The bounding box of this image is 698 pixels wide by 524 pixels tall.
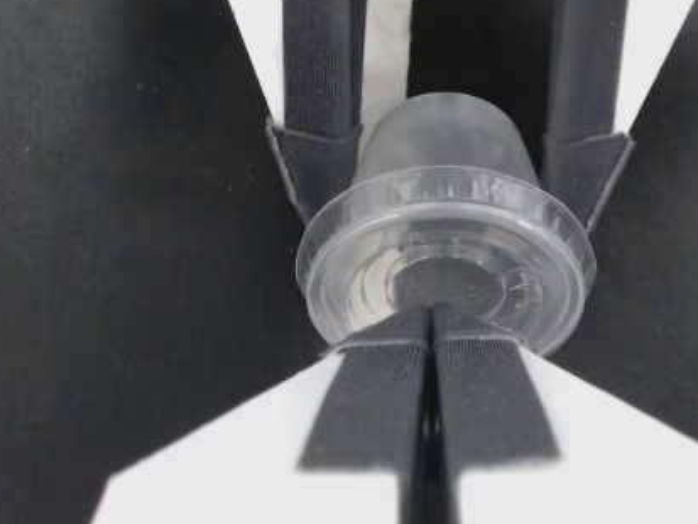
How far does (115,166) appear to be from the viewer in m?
0.196

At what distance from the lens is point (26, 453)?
0.178 meters

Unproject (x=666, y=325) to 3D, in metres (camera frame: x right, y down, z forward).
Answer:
(0.056, 0.011, 0.186)

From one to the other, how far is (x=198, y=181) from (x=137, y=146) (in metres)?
0.013

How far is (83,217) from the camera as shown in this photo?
19.3 cm

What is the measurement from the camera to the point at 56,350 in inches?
7.25

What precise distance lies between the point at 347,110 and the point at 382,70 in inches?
1.98

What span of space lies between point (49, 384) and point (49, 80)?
0.057m

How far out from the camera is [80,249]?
19.1 cm

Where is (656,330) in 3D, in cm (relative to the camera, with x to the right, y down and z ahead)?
(5.4, 1.2, 18.6)

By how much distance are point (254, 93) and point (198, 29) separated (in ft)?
0.057

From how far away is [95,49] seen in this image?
0.672ft

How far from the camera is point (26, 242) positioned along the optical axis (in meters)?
0.191

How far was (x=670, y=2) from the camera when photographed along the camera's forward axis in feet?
0.454

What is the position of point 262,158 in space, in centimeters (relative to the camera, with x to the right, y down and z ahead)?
(-1.5, -1.9, 19.7)

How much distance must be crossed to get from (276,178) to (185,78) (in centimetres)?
2.6

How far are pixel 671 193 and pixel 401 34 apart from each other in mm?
59

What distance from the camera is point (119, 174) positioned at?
7.71 inches
